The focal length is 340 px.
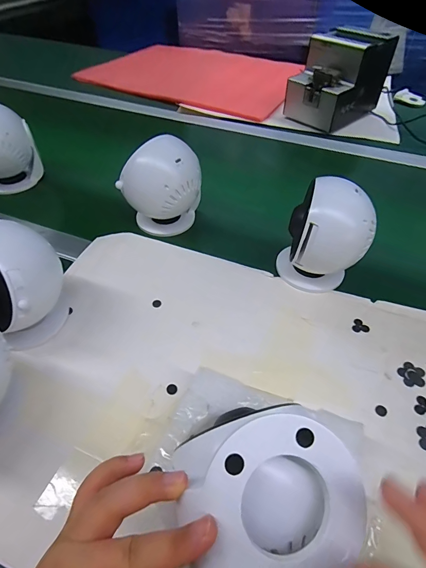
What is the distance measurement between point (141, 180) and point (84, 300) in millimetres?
171

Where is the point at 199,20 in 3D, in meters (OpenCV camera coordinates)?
(-0.042, -0.813, 1.038)

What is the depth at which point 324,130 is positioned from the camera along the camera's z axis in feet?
2.300

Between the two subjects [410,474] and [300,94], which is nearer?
[410,474]

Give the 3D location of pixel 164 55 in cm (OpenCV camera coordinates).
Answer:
(-14.6, -68.7, 101.1)

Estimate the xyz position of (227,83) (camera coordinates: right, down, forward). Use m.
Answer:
(0.047, -0.642, 1.075)

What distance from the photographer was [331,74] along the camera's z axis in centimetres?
65.8

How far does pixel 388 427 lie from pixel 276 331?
138 millimetres

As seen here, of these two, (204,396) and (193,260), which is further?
(193,260)

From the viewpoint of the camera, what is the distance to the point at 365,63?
641 mm

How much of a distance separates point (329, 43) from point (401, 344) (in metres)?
0.610

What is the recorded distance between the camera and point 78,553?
0.160 meters

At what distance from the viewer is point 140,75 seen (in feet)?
3.281

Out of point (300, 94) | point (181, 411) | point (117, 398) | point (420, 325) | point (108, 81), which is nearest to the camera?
point (181, 411)

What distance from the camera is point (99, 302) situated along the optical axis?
0.398 metres

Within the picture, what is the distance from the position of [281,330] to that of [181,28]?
43.70 inches

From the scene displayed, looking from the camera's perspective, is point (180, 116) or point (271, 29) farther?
point (271, 29)

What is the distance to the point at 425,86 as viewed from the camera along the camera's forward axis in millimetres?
935

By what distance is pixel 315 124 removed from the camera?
0.713m

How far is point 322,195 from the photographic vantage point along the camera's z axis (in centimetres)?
36.8

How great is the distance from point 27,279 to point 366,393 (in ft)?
1.103

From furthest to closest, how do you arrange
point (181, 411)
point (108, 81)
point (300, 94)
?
1. point (108, 81)
2. point (300, 94)
3. point (181, 411)

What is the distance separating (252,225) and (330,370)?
0.874m
